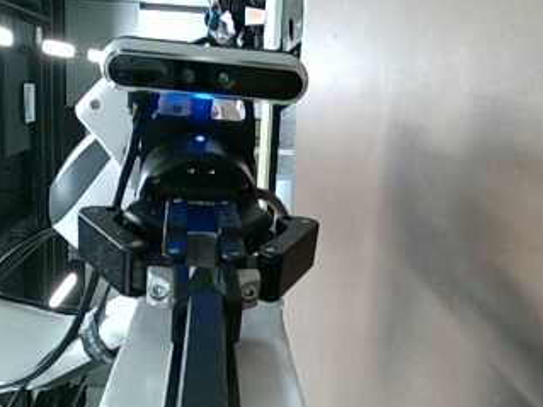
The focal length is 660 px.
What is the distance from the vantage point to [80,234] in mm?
312

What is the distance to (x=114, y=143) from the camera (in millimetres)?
417

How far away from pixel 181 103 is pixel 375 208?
364mm

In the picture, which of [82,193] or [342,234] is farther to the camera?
[342,234]

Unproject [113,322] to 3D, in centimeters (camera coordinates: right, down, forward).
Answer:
(-12.6, 9.4, 51.3)

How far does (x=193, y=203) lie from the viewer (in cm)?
31.5

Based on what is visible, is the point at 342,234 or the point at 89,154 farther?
the point at 342,234

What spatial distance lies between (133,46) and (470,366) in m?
0.270

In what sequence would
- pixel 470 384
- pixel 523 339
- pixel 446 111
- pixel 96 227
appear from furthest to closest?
pixel 446 111, pixel 470 384, pixel 523 339, pixel 96 227

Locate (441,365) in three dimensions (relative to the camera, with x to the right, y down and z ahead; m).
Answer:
(0.116, 0.111, 0.448)

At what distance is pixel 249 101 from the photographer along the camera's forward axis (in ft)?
1.146

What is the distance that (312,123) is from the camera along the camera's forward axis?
1.169 m

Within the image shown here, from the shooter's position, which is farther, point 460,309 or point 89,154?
point 89,154

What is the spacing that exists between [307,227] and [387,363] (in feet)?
1.014

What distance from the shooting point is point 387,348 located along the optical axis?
1.939 ft

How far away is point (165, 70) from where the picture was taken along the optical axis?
0.328 metres

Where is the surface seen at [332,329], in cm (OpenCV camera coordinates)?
(8.0, 16.7, 86.5)

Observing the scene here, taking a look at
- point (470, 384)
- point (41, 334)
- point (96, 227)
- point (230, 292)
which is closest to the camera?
point (230, 292)

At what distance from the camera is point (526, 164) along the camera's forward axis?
34.6 centimetres

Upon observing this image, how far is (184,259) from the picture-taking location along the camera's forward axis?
26.7 centimetres

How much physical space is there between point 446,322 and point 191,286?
0.259 m

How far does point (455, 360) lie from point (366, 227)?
0.293 meters

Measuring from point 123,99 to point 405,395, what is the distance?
1.050 feet
